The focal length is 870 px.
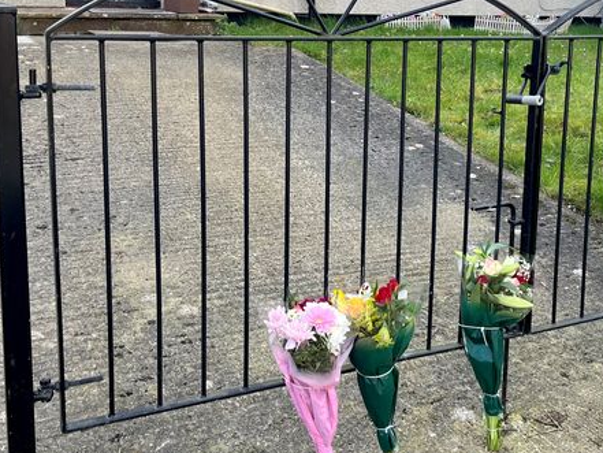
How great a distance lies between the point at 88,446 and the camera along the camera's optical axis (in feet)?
9.12

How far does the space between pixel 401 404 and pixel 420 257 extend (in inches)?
49.6

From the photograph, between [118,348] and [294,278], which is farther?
[294,278]

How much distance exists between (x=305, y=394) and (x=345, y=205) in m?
2.51

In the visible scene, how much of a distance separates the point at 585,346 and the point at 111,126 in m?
3.41

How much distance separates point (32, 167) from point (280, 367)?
304cm

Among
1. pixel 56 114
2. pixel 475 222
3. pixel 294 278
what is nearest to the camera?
pixel 294 278

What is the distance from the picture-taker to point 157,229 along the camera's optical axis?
2502 mm

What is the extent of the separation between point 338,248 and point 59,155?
186 centimetres

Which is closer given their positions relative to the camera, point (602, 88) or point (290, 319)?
point (290, 319)

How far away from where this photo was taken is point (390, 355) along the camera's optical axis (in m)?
2.45

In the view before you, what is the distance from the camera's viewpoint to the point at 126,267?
3943 millimetres

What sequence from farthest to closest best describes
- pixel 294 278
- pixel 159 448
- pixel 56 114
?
1. pixel 56 114
2. pixel 294 278
3. pixel 159 448

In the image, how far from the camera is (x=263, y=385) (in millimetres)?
2692

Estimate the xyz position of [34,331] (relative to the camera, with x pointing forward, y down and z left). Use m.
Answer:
(3.40, 0.40, 1.02)

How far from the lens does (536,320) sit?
3.69m

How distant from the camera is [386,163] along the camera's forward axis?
5551mm

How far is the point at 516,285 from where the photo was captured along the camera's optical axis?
2.63 meters

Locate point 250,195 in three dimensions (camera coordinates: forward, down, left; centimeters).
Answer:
(488, -18, 28)

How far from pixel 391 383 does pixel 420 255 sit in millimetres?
1806

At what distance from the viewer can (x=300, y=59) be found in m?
7.91

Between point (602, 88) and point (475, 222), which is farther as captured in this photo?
point (602, 88)

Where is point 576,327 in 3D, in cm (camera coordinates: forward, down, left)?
(369, 43, -118)
